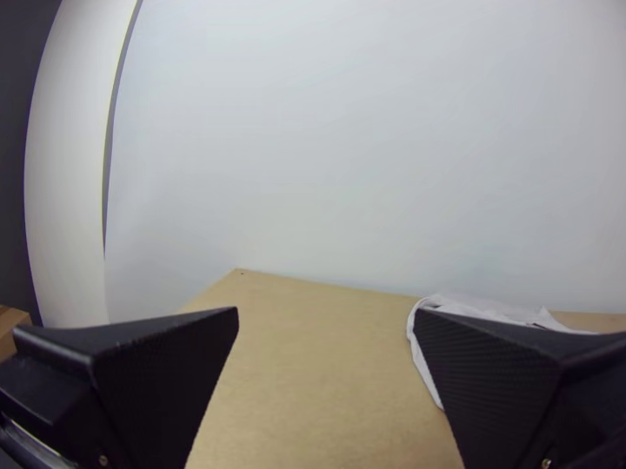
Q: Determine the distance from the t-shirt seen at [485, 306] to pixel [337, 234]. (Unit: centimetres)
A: I get 30.1 centimetres.
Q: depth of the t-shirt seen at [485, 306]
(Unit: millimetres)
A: It's roughly 439 millimetres from the lens.
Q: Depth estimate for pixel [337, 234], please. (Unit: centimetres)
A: 56.6 centimetres, roughly.
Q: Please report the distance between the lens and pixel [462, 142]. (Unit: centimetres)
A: 50.0 centimetres or so.
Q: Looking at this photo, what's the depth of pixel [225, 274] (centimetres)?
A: About 55.4 centimetres from the camera.
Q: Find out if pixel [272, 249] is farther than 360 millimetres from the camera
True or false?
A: true
